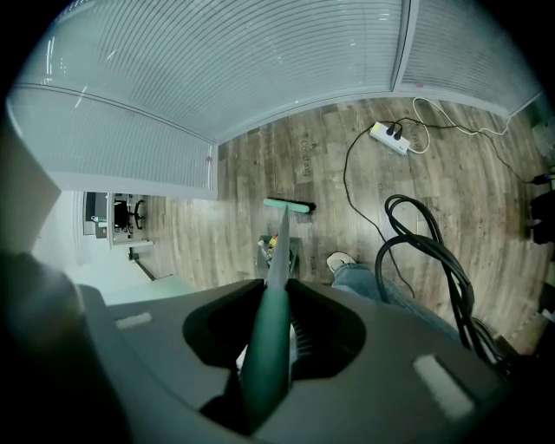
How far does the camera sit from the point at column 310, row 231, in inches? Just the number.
27
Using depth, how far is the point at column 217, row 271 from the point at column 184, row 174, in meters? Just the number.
0.82
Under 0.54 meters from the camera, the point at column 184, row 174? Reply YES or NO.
NO
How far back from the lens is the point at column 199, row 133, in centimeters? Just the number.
82
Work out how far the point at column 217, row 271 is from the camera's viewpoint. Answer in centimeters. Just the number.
103
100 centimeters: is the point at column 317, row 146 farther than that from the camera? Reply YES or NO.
NO
